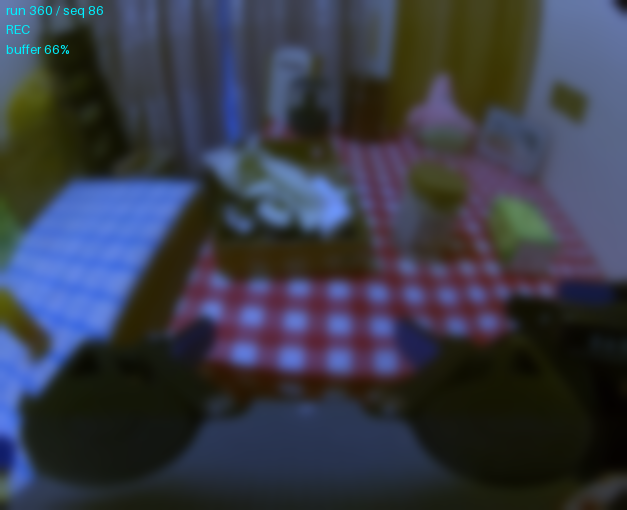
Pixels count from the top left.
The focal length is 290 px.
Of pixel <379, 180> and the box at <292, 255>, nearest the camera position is the box at <292, 255>.
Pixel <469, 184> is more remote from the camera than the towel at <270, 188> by 21 cm.
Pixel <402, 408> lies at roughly 6 cm from the camera.
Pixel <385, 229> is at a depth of 50 cm.
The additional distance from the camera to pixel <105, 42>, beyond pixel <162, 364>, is 123 cm.
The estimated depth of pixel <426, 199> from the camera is 38 cm.
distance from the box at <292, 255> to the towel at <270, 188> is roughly 11 cm
